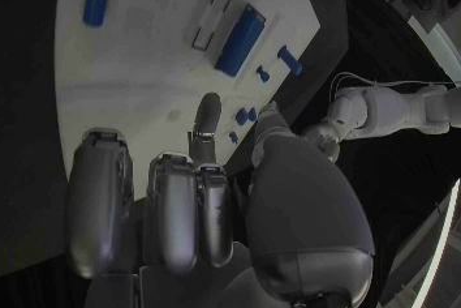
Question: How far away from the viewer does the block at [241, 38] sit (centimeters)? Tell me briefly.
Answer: The block at [241, 38] has a depth from the camera of 17 cm.

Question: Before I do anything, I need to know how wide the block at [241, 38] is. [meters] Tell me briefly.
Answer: Width-wise, the block at [241, 38] comes in at 0.03 m.

